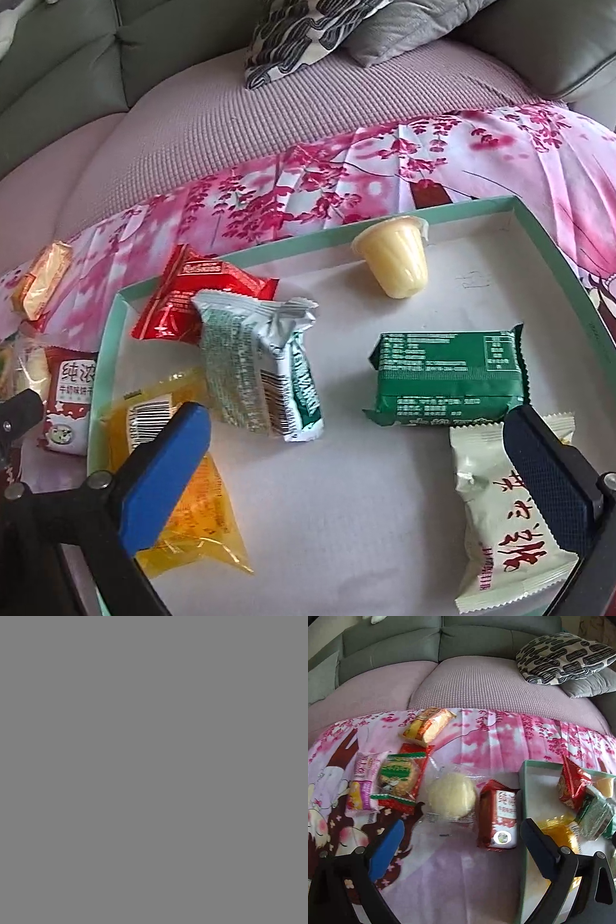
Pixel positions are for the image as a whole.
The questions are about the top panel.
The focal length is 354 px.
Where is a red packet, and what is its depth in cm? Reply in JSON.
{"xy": [187, 299], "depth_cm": 17.1}
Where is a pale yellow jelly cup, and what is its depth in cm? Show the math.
Location: (396, 259)
Edges: (378, 221), (426, 285)
Size in the image = sqrt((426 - 378)**2 + (285 - 221)**2) = 80 px
Actual size ~ 4.5 cm
Distance = focal length * actual size / size in the image = 354 * 4.5 / 80 = 19.9 cm
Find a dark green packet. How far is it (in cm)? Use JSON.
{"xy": [447, 377], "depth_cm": 15.6}
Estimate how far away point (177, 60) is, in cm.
63.6
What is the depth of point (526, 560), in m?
0.108
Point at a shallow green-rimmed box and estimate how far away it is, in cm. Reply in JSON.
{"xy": [548, 247], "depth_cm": 19.7}
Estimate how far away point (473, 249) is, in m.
0.229
